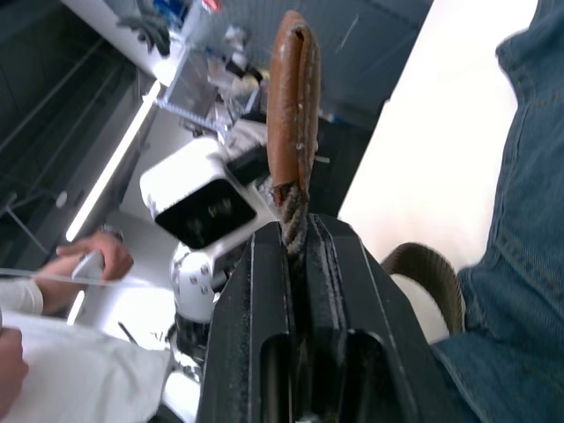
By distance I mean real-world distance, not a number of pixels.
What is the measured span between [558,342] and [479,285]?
67 mm

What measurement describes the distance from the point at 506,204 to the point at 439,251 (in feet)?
0.268

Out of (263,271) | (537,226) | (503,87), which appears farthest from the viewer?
(503,87)

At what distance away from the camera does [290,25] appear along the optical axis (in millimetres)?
73

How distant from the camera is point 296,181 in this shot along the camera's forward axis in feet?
0.236

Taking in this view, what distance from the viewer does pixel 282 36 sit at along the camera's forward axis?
0.074m

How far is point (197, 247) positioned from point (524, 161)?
25.1cm

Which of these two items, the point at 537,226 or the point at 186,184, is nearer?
the point at 186,184

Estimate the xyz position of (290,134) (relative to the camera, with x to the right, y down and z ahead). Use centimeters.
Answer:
(0.2, -1.5, 7.2)

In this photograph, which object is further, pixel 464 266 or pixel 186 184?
pixel 464 266

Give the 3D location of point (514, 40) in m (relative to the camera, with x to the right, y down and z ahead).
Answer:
(0.210, -0.149, 0.304)

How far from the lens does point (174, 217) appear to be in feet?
0.563

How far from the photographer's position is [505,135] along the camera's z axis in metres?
0.306

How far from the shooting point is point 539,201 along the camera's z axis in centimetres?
23.1

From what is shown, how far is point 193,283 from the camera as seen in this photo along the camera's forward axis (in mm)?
195

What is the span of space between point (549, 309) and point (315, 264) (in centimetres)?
18.7

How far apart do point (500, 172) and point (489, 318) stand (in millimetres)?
129

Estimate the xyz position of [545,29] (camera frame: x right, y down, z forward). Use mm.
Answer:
(216, -143, 275)

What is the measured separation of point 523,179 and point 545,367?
0.450ft

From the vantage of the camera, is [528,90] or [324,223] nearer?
[324,223]

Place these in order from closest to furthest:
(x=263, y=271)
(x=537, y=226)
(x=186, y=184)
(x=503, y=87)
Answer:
(x=263, y=271) < (x=186, y=184) < (x=537, y=226) < (x=503, y=87)

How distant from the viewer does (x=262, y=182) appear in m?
0.189

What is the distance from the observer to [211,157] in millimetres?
175
